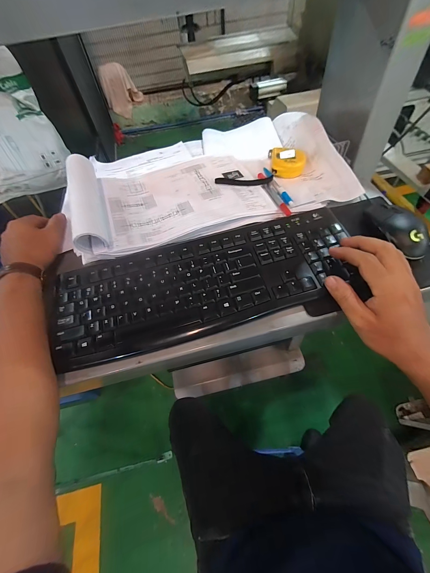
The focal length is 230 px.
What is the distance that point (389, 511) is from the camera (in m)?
0.47

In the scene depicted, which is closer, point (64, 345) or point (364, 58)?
point (64, 345)

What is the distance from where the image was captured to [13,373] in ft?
0.81

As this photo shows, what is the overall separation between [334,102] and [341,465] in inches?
31.55

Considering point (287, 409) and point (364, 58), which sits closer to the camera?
point (364, 58)

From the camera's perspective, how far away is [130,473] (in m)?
1.07

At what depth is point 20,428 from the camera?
236 millimetres

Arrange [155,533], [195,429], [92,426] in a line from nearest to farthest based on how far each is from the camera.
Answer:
[195,429], [155,533], [92,426]

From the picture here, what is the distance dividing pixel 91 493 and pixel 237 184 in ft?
4.79

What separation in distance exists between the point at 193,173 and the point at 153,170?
97 mm

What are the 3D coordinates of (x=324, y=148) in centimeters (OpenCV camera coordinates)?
(20.5, -25.8, 43.9)

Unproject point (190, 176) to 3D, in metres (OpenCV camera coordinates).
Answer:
(-0.047, -0.207, 0.442)

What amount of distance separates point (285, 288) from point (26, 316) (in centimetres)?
33.3

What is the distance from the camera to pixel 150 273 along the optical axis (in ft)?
1.12

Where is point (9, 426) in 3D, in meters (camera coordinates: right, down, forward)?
(-0.200, 0.136, 0.229)

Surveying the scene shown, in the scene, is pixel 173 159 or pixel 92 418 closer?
pixel 173 159

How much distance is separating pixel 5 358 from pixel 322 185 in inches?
21.02

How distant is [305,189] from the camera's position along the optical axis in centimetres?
42.7

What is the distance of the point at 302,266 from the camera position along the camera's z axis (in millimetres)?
331

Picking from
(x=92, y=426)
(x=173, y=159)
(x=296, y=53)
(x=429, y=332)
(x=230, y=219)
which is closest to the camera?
(x=429, y=332)

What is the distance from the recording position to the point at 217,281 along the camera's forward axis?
325 mm

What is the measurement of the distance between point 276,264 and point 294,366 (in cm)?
100.3

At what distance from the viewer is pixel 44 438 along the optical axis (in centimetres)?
25.4
